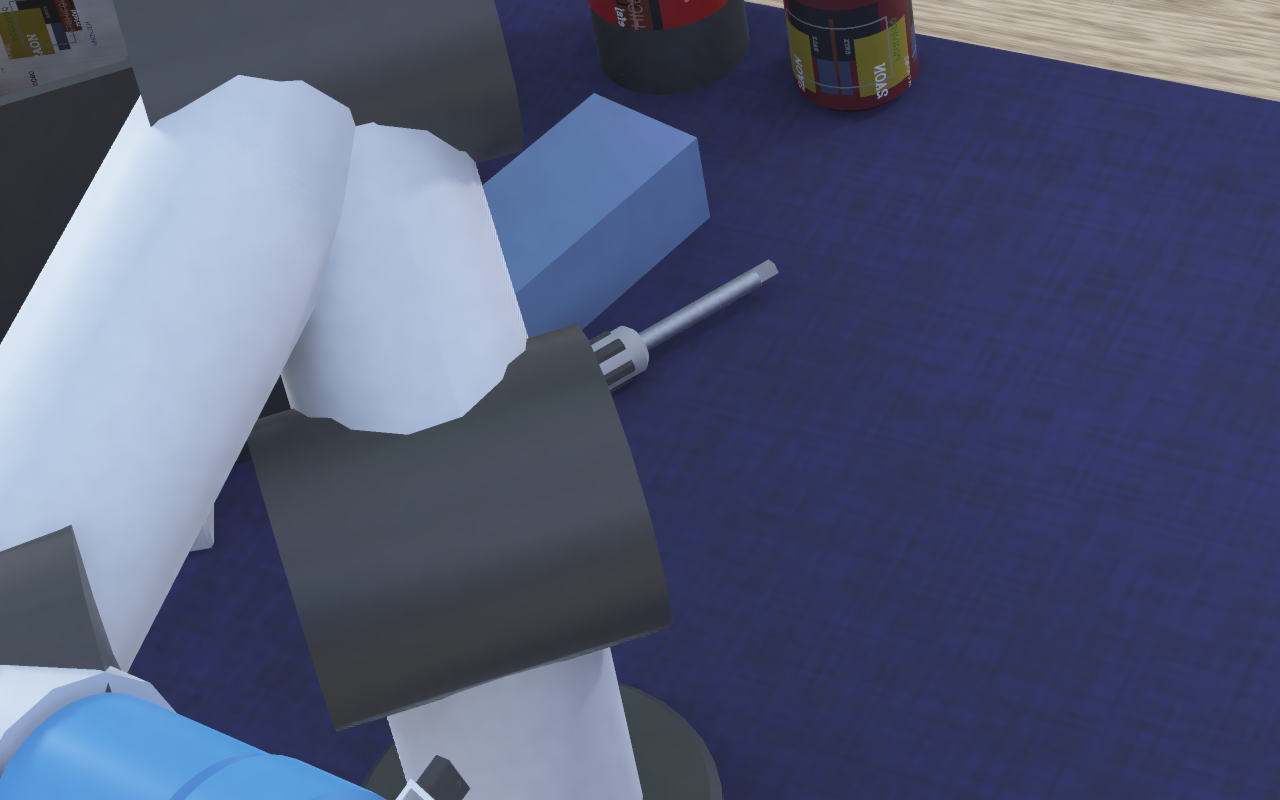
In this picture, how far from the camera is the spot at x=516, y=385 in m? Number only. 1.034
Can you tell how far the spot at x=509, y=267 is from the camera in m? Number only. 1.381
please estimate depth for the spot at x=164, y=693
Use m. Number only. 1.291
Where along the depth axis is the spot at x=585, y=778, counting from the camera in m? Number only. 1.111
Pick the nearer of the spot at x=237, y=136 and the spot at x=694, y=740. spot at x=237, y=136
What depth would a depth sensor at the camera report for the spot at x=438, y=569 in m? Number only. 1.012
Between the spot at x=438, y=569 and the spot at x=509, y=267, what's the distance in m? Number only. 0.385
